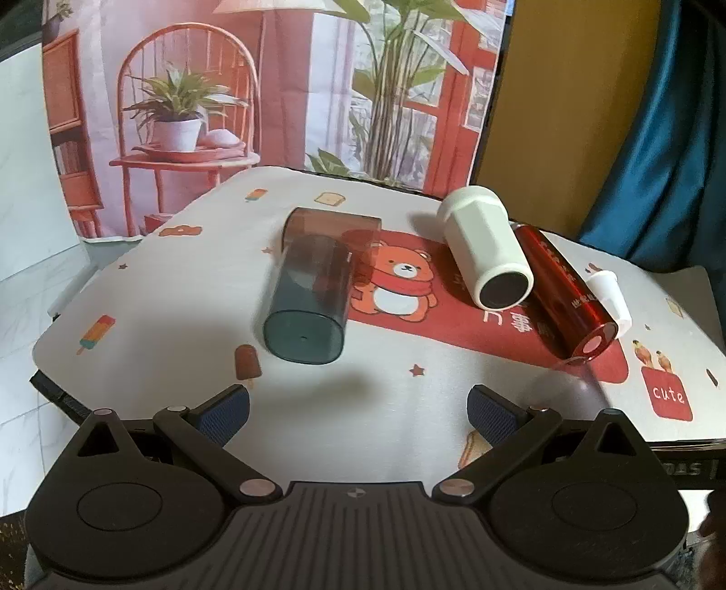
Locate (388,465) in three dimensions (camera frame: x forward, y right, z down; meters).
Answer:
(0.216, 0.022, 0.109)

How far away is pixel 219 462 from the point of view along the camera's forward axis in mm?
67

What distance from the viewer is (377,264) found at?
38.9 cm

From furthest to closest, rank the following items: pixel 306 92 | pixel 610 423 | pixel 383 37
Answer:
1. pixel 306 92
2. pixel 383 37
3. pixel 610 423

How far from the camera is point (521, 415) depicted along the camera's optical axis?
97 millimetres

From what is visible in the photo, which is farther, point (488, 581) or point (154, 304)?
point (154, 304)

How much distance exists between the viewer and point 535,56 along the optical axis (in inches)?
17.95

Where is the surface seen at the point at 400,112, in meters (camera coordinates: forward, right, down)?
(0.635, 0.094, -0.417)

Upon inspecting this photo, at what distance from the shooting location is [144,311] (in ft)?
0.949

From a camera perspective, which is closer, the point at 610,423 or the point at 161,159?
the point at 610,423

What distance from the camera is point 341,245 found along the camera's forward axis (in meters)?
0.306

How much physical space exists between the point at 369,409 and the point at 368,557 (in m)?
0.209

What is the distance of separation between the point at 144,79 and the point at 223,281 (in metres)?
0.682

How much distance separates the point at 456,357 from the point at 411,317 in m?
0.060

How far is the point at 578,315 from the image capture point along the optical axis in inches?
11.29

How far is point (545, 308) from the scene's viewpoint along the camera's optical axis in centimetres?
33.6

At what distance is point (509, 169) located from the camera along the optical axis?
62.9 cm

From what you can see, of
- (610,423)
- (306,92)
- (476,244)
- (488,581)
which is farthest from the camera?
(306,92)

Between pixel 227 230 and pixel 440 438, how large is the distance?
1.152 ft

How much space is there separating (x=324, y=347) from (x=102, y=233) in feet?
3.426

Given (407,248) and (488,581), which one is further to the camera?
(407,248)

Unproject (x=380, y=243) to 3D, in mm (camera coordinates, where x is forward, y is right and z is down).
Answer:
(421, 30, -80)

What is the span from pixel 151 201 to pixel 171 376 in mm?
790
